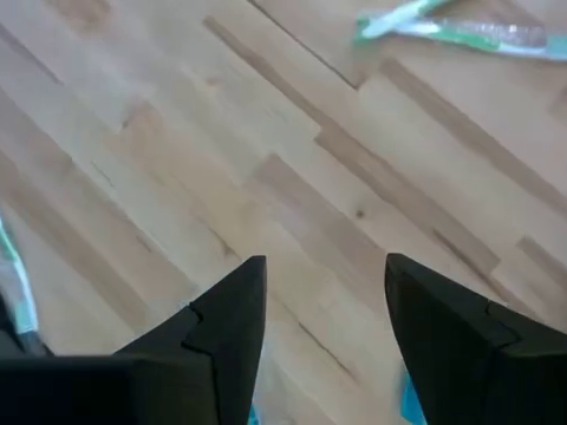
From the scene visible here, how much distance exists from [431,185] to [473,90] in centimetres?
8.9

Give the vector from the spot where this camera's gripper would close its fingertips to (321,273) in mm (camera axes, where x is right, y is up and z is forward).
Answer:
(18, -34, 219)

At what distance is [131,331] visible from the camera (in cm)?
35.1

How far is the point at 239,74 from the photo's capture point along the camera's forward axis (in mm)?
351

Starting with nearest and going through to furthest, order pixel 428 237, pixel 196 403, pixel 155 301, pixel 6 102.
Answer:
pixel 196 403 < pixel 428 237 < pixel 155 301 < pixel 6 102

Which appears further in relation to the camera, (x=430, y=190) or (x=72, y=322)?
(x=72, y=322)

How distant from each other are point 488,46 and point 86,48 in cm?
36.9

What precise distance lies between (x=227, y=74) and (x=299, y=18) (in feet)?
0.271

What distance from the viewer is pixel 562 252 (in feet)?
0.984

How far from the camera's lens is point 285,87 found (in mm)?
343

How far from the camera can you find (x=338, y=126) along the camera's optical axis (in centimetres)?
33.4

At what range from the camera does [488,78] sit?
318mm

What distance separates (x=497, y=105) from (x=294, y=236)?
0.670ft

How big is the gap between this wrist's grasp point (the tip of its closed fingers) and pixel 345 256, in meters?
0.222

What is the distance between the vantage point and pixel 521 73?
314mm

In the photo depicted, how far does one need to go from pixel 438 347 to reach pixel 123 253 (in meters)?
0.333

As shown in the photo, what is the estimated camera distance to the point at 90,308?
35.9cm

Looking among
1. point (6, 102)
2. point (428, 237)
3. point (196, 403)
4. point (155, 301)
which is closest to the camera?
point (196, 403)

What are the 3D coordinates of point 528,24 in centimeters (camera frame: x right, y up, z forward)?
(20.8, 16.0, 31.6)

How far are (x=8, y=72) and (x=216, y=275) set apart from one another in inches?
11.51

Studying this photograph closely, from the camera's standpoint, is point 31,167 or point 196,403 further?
point 31,167

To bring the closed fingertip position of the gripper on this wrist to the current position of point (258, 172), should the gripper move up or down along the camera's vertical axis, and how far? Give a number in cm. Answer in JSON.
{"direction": "up", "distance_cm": 5.3}

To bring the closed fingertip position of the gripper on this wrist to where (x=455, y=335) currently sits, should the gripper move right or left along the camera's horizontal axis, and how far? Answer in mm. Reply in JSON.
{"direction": "right", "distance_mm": 17}

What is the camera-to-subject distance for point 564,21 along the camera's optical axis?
12.29 inches

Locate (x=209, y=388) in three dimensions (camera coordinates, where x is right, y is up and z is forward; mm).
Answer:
(-11, -25, 55)

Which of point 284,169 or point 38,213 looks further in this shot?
point 38,213

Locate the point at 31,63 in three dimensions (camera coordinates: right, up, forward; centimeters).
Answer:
(-24.8, 14.7, 38.4)
